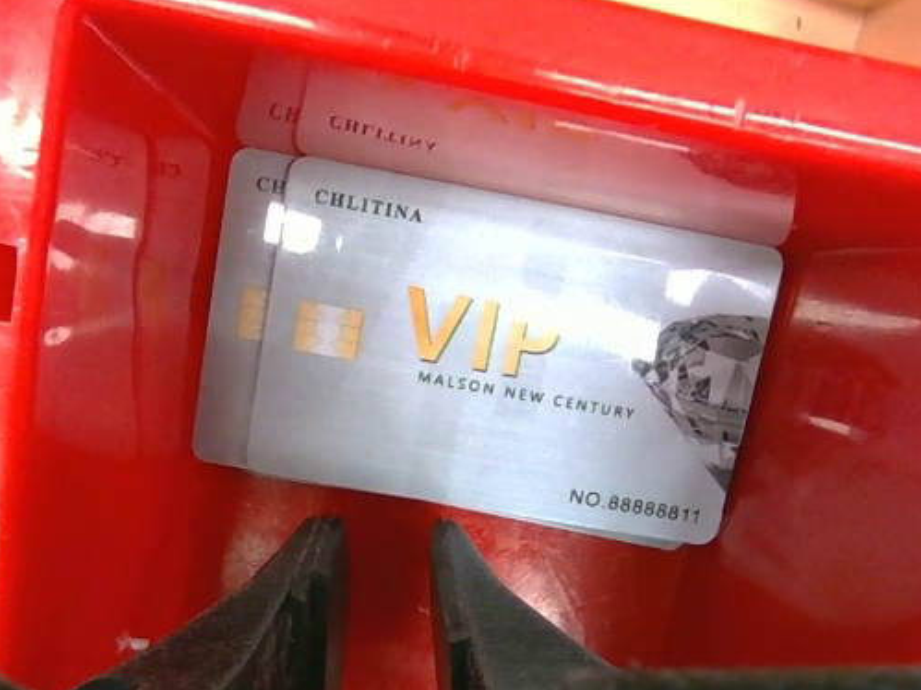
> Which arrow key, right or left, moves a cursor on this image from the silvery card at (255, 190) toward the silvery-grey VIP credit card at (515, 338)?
Right
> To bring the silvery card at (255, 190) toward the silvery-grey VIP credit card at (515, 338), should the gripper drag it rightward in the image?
Yes
